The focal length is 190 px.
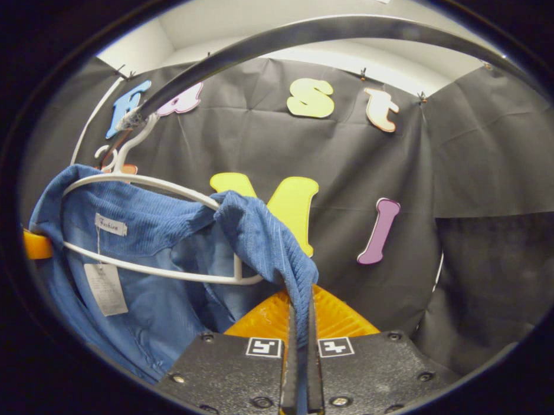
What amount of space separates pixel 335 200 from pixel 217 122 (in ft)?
1.774

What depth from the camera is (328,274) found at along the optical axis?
0.618 metres

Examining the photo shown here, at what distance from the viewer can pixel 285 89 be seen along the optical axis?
0.640 meters

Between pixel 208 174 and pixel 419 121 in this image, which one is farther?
pixel 419 121

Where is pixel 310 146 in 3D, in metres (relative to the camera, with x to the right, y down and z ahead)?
(0.114, -0.247, 0.631)

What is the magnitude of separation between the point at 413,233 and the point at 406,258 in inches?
5.07

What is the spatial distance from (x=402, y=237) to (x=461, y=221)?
28.6 centimetres

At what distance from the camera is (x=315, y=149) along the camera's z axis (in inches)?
24.92

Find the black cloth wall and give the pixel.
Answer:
[482,173]

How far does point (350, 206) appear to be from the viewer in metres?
0.630

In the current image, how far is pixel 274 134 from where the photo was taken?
62.2 cm

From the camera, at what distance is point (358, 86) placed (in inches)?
26.72

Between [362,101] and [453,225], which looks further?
[362,101]

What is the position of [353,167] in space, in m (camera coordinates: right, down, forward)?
(0.275, -0.167, 0.632)

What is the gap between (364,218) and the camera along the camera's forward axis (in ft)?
2.062

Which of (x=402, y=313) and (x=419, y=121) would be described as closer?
(x=402, y=313)

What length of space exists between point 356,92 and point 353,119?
21.2 cm

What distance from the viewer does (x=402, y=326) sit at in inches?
24.09
